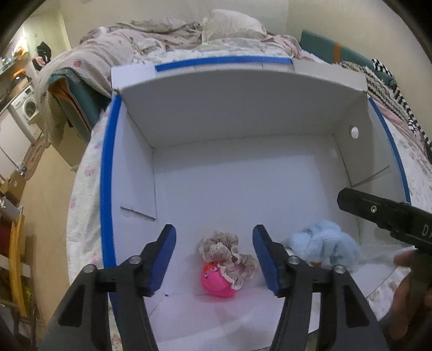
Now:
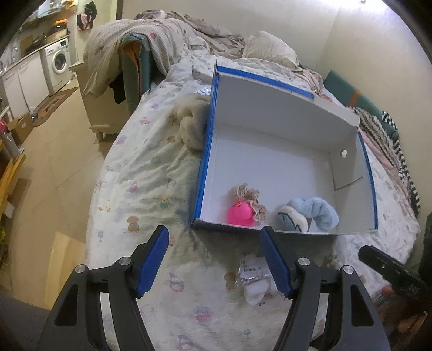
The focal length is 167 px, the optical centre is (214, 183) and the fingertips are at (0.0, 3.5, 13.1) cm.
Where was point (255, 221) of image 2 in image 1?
[235, 290]
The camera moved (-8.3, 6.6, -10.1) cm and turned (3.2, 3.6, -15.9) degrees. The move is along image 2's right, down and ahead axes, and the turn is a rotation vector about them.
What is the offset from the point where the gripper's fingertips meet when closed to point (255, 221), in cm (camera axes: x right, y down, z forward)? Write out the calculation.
In image 1: (235, 290)
Lens distortion: too large to triangulate
Depth by eye ≈ 25.3 cm
Right of the camera ≈ 6.5 cm
Down from the camera ≈ 6.0 cm
From the fingertips = (right, down, depth) - fingertips = (6.5, 6.0, 25.3) - (0.0, 3.5, 13.1) = (6.5, 2.5, 12.2) cm
If I closed now, would that point be between the fingertips? no
